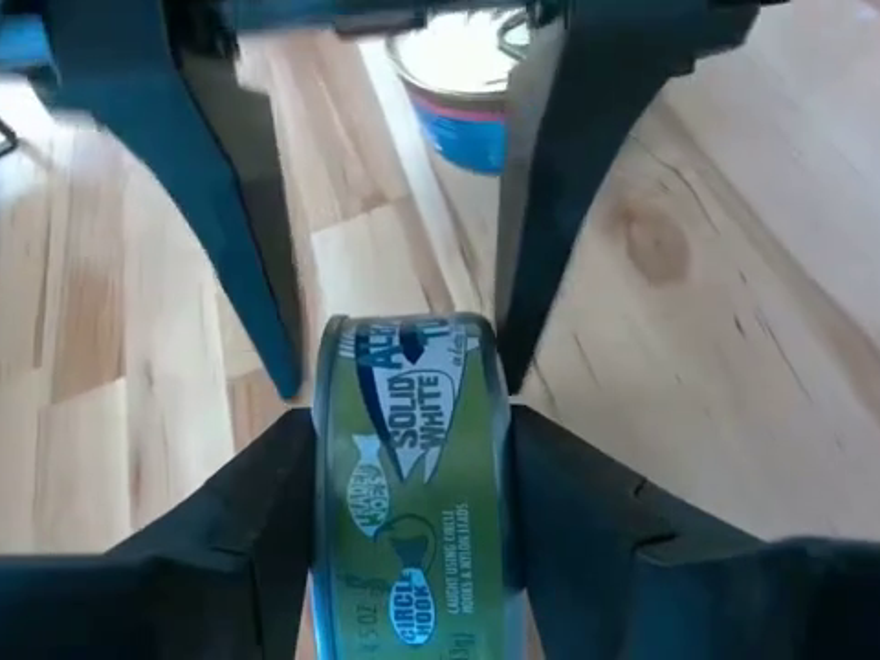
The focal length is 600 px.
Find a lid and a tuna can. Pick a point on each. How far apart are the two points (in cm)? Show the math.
Lid: pixel (450, 55), depth ≈ 19.8 cm
Tuna can: pixel (417, 589), depth ≈ 9.3 cm
Gap across the image ≈ 13.5 cm
Depth gap = 19.8 - 9.3 = 10.5 cm
Distance = sqrt(gap across the image^2 + depth gap^2) = sqrt(13.5^2 + 10.5^2) = 17.1 cm
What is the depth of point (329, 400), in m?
0.105
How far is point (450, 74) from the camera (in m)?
0.193
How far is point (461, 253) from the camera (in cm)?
21.0
